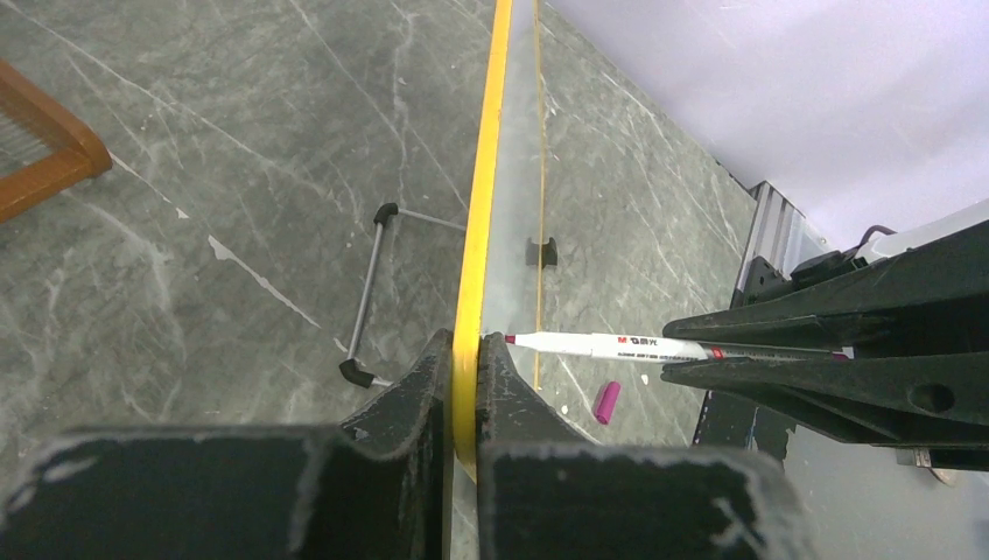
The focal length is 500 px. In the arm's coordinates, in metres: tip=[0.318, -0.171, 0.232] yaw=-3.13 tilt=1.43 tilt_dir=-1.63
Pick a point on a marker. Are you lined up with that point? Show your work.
Marker: pixel (609, 347)
Spot straight below the gripper: (472, 342)
Gap right in the image ~ 0.062 m
Gap up in the image ~ 0.015 m
Image right, in the arm's axes = (cos(yaw), sin(yaw)) = (cos(-3.13), sin(-3.13)) = (-1.000, -0.012)
Image up, in the arm's axes = (-sin(yaw), cos(yaw)) = (0.012, -1.000)
Move = gap right * image right + gap up * image up = 0.062 * (-1.000, -0.012) + 0.015 * (0.012, -1.000) = (-0.062, -0.016) m
New position = tip + move = (0.318, -0.171) + (-0.062, -0.016) = (0.256, -0.187) m
Distance to move = sqrt((-0.062)**2 + (-0.016)**2) = 0.064 m
Lined up (within 0.02 m)? 0.064 >= 0.02, so no
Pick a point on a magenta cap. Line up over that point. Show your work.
Magenta cap: pixel (609, 393)
Spot straight below the gripper: (472, 342)
Gap right in the image ~ 0.238 m
Gap up in the image ~ 0.083 m (as if seen from straight overhead; perspective puts the point's pixel below the landing spot)
Image right, in the arm's axes = (cos(yaw), sin(yaw)) = (cos(-3.13), sin(-3.13)) = (-1.000, -0.012)
Image up, in the arm's axes = (-sin(yaw), cos(yaw)) = (0.012, -1.000)
Move = gap right * image right + gap up * image up = 0.238 * (-1.000, -0.012) + 0.083 * (0.012, -1.000) = (-0.237, -0.086) m
New position = tip + move = (0.318, -0.171) + (-0.237, -0.086) = (0.081, -0.257) m
Distance to move = sqrt((-0.237)**2 + (-0.086)**2) = 0.252 m
Lined up before moving (within 0.02 m)? 0.252 >= 0.02, so no
